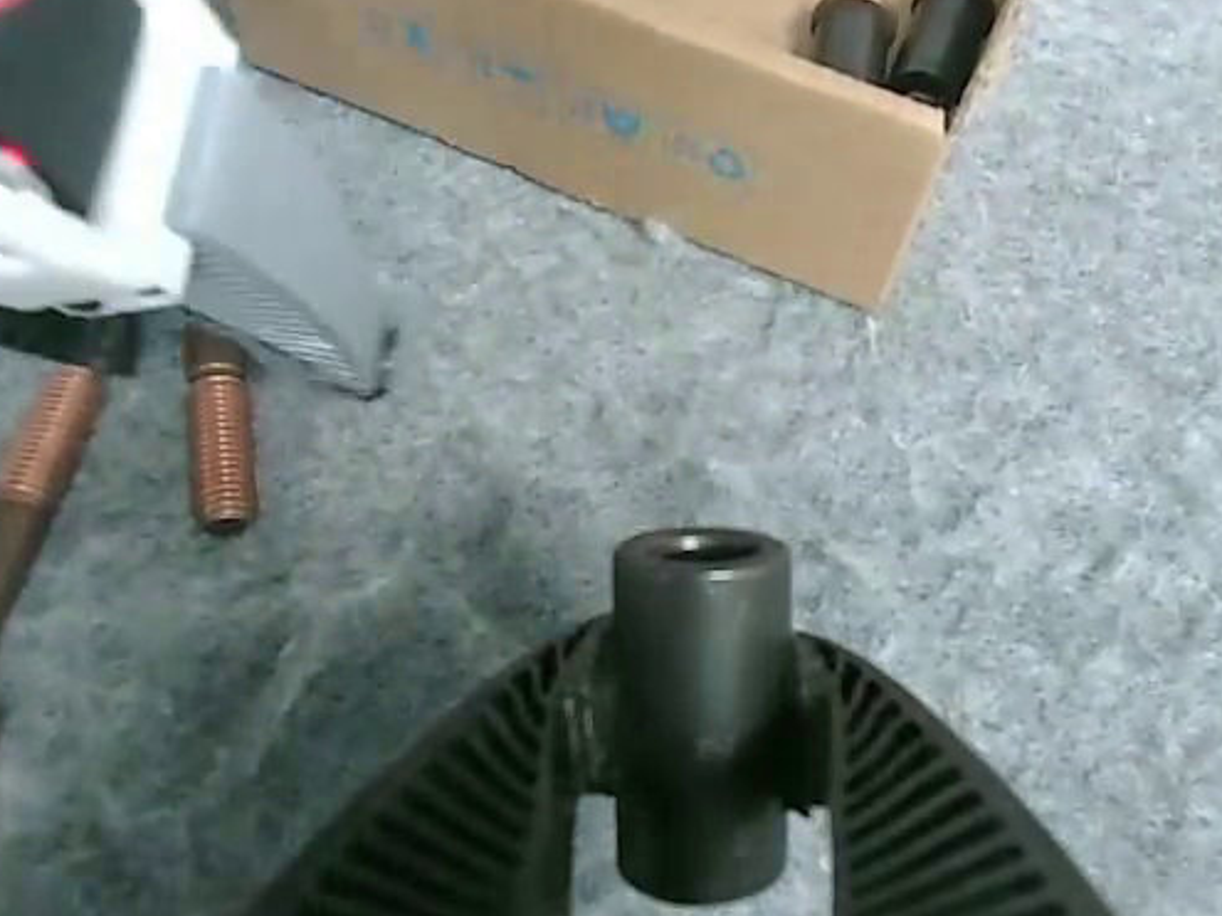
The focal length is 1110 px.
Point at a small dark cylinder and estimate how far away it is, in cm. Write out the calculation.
Location: (702, 650)
Opposite edges: (615, 716), (786, 716)
Span in pixels = 786 - 615 = 171 px
Physical span ≈ 1.7 cm
Depth = focal length × physical span / span in pixels = 1110 × 1.7 / 171 = 11.0 cm
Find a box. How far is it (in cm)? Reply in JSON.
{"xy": [588, 16], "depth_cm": 19.9}
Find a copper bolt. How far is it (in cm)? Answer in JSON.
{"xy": [225, 502], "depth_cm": 18.5}
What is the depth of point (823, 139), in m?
0.202
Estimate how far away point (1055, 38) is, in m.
0.297
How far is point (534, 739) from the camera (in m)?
0.104
